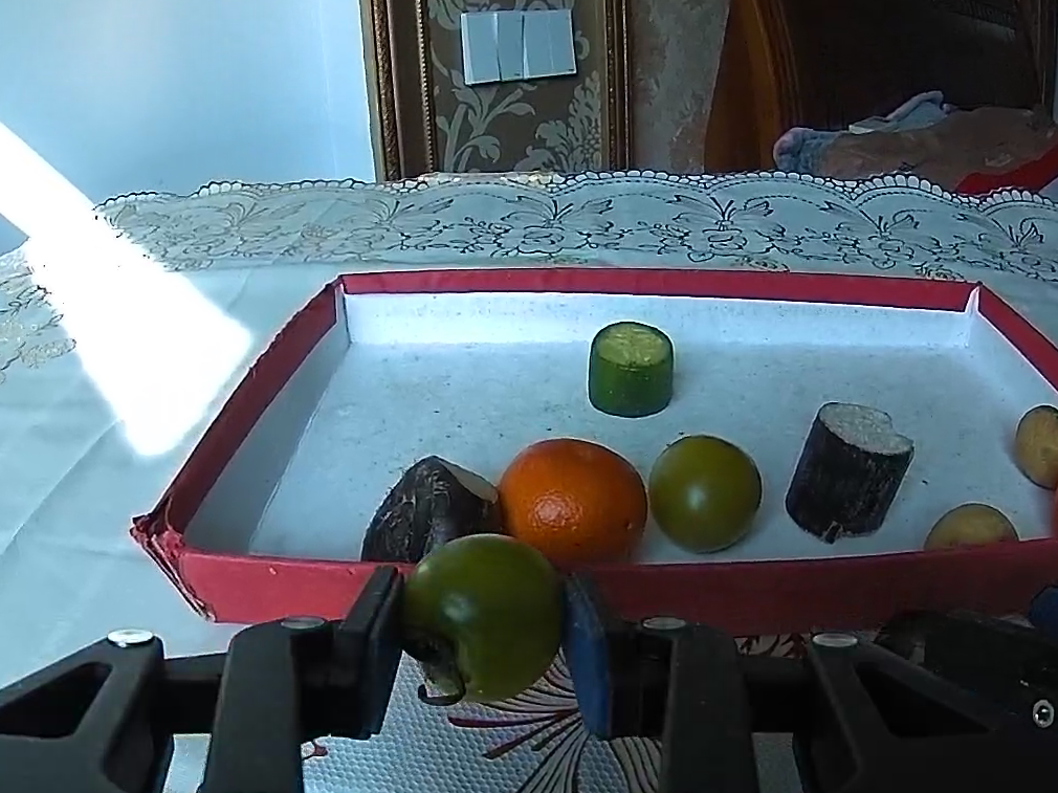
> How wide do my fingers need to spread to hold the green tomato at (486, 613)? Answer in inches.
About 1.0 inches.
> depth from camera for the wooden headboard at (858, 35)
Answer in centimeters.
About 125.4 centimeters.
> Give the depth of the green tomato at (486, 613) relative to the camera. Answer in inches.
About 5.6 inches.
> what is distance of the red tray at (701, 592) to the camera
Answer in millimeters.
About 183 millimeters.
